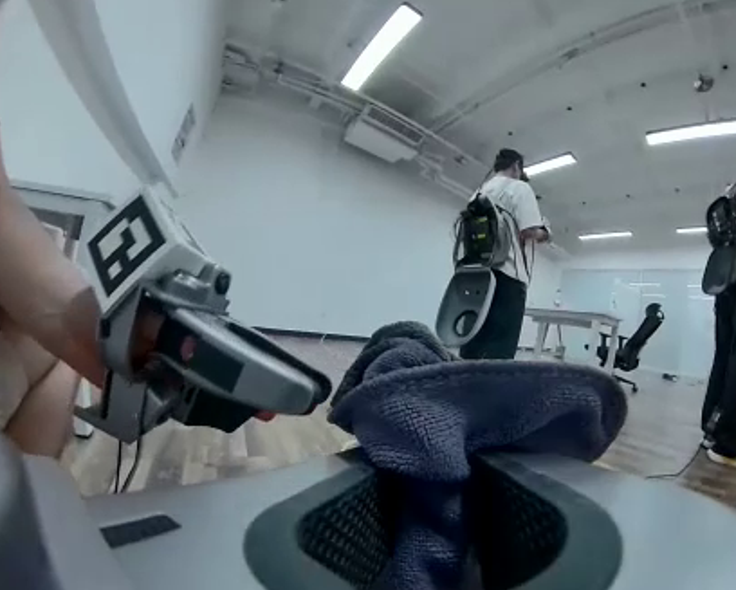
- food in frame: N
